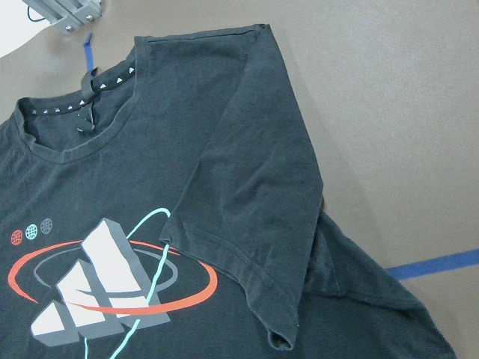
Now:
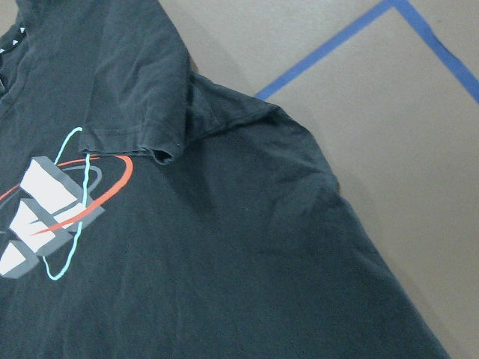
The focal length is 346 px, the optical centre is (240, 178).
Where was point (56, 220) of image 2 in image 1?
[111, 302]
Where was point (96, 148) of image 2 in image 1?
[180, 245]
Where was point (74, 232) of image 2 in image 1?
[127, 328]
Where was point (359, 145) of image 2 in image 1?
out of view
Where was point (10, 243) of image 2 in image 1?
[53, 303]
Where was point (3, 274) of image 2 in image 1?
[35, 335]
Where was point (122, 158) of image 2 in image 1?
[206, 268]
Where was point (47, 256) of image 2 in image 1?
[90, 340]
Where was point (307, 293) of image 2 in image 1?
out of view
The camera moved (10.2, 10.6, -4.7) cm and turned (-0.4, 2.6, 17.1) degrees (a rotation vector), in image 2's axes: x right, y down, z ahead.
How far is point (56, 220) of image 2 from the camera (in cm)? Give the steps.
Same point in image 1: (111, 302)
Lens distortion: small
Without the rotation = (111, 302) rotated by (0.4, -2.6, -17.1) degrees = (136, 336)
Shift in y = 336 − 220 = 116 px
Pixels from centre = 336 − 178 = 158 px
Depth = (focal length × move down − pixels from centre × move ahead) / shift = (346 × 10.6 − 158 × (-4.7)) / 116 = (3667.6 − (-742.6)) / 116 = 4410.2 / 116 = 38.0 cm
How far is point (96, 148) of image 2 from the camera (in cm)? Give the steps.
Same point in image 1: (180, 245)
Lens distortion: small
Without the rotation = (180, 245) rotated by (0.4, -2.6, -17.1) degrees = (186, 260)
Shift in y = 260 − 148 = 112 px
Pixels from centre = 260 − 178 = 82 px
Depth = (focal length × move down − pixels from centre × move ahead) / shift = (346 × 10.6 − 82 × (-4.7)) / 112 = (3667.6 − (-385.4)) / 112 = 4053 / 112 = 36.2 cm
